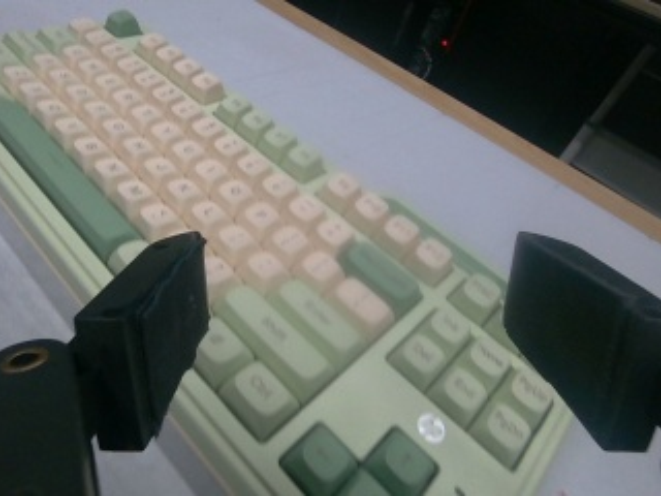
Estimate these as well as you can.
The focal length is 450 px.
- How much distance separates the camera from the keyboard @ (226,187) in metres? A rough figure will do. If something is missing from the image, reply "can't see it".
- 0.21 m
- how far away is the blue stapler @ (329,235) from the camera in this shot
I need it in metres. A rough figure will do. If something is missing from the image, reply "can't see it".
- can't see it
